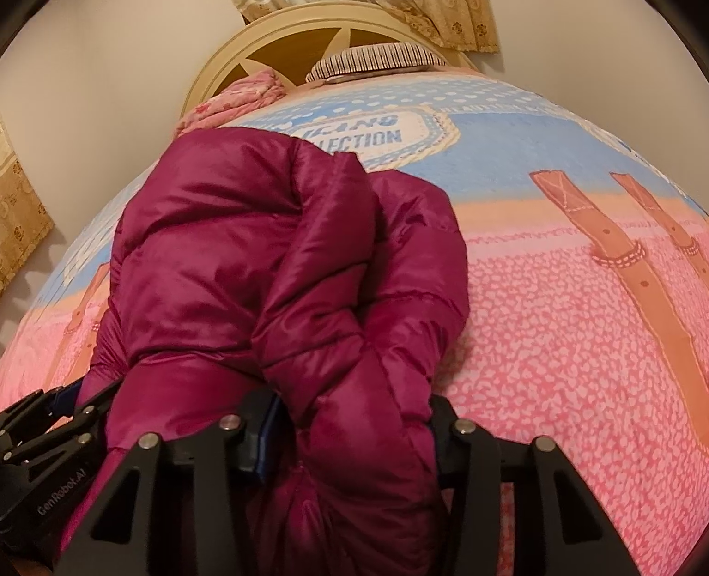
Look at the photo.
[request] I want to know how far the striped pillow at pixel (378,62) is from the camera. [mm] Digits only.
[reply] 965
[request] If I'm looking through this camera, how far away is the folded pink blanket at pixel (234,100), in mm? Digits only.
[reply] 1008
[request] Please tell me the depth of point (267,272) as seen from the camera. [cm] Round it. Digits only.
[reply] 11
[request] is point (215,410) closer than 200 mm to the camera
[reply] yep
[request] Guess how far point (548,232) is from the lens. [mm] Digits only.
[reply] 162
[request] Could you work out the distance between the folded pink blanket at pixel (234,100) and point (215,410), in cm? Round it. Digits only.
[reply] 139
